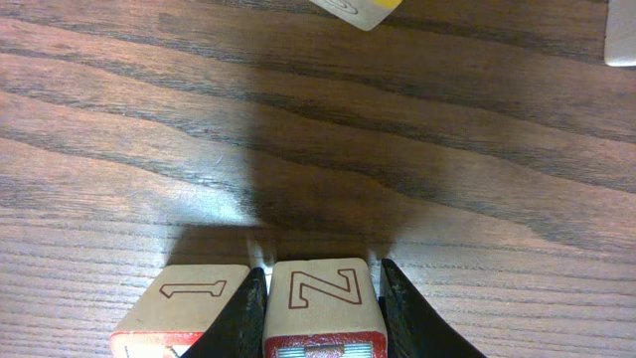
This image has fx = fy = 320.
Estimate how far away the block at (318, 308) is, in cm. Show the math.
Actual span ≈ 2.8 cm
Edge pixels: (267, 308), (379, 308)
Span in the image = 379 - 267 = 112 px
Depth = focal length * actual span / span in the image = 320 * 2.8 / 112 = 8.0 cm
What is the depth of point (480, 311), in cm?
10.9
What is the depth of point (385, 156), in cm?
9.4
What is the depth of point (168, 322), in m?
0.082
